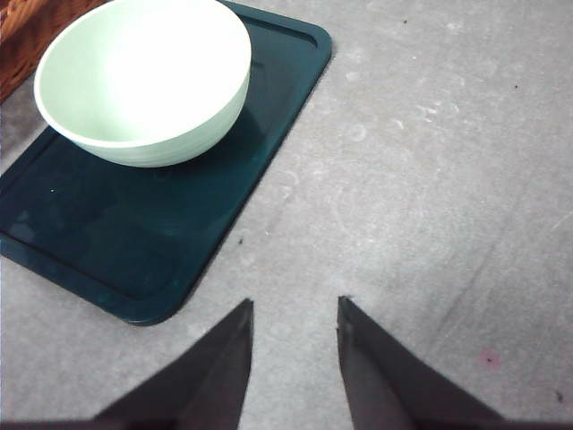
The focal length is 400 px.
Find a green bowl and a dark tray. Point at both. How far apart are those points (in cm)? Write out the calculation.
Green bowl: pixel (143, 81), depth ~ 29.6 cm
Dark tray: pixel (107, 243), depth ~ 25.8 cm
Difference across the image ~ 11.6 cm
Depth difference = 29.6 - 25.8 = 3.8 cm
Distance = sqrt(difference across the image**2 + depth difference**2) = sqrt(11.6**2 + 3.8**2) = 12.2 cm
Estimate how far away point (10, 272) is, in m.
0.254
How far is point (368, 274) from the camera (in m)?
0.246
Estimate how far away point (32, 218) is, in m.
0.267
